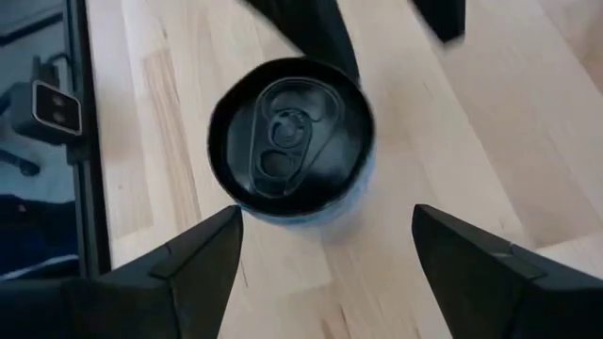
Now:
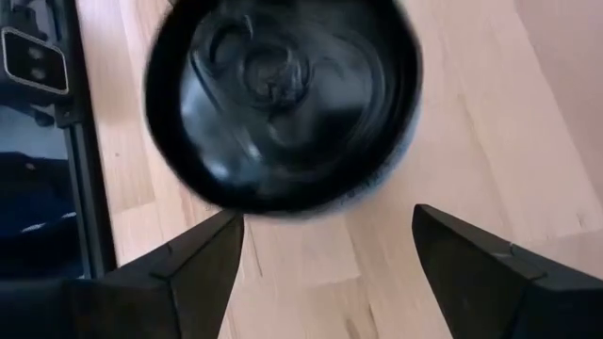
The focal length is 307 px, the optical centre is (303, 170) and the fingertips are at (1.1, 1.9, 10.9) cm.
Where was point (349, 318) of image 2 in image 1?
[324, 319]
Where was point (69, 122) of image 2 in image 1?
[78, 159]
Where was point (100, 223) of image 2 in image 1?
[100, 249]
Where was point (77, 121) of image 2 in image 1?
[86, 157]
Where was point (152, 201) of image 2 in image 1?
[150, 226]
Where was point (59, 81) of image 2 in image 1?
[75, 124]
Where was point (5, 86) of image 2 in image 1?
[32, 126]
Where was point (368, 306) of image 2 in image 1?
[341, 309]
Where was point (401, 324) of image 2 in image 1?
[369, 323]
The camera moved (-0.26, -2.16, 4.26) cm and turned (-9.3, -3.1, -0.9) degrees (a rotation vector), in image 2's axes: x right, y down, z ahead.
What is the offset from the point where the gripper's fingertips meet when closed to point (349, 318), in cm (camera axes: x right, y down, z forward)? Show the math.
Match in image 1: (324, 319)
Lens distortion: small
Corrected for the turn = (324, 319) rotated by (9.3, 3.1, 0.9) degrees = (337, 262)
Parallax in y = 262 - 318 = -56 px
Pixels from centre = 262 - 170 = 92 px
Depth = (focal length * move down - pixels from centre * move ahead) / parallax = (307 * (-2.16) - 92 * 4.26) / (-56) = (-663.12 - 391.92) / (-56) = -1055.04 / (-56) = 18.8 cm
Right of the camera = (x - centre x) * depth / focal length = (349 - 303) * 18.8 / 307 = 2.8 cm
Down from the camera = (y - centre y) * depth / focal length = (318 - 170) * 18.8 / 307 = 9.1 cm
Offset = (right, down, depth) - fingertips = (2.8, 9.1, 18.8) - (1.1, 1.9, 10.9) = (1.7, 7.2, 7.9) cm
Would the fingertips close on that exact spot? no
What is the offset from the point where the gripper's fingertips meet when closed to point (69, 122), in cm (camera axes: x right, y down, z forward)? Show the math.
Match in image 1: (78, 159)
Lens distortion: small
Corrected for the turn = (78, 159) rotated by (9.3, 3.1, 0.9) degrees = (99, 106)
Parallax in x = 99 - 69 = 30 px
Pixels from centre = 99 - 303 = -204 px
Depth = (focal length * move right - pixels from centre * move ahead) / parallax = (307 * (-0.26) - (-204) * 4.26) / 30 = (-79.82 - (-869.04)) / 30 = 789.22 / 30 = 26.3 cm
Right of the camera: about -20.4 cm
Down from the camera: about -4.1 cm
Offset = (right, down, depth) - fingertips = (-20.4, -4.1, 26.3) - (1.1, 1.9, 10.9) = (-21.5, -6.0, 15.4) cm
Would the fingertips close on that exact spot? no
